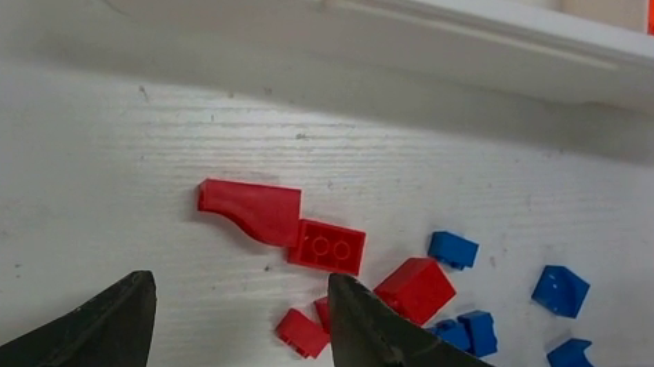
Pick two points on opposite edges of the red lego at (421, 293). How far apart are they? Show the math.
Real span: about 2.0 cm
Edges: (397, 269), (438, 310)
Span in the image = sqrt((438 - 397)^2 + (310 - 269)^2) = 58 px
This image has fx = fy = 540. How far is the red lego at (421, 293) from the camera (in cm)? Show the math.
Distance = focal length * real span / span in the image = 540 * 2.0 / 58 = 18.6 cm
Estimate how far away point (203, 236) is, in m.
0.184
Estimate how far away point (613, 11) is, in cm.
19.8
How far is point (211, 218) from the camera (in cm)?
18.5
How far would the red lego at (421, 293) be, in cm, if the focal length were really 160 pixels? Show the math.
Distance = focal length * real span / span in the image = 160 * 2.0 / 58 = 5.5 cm
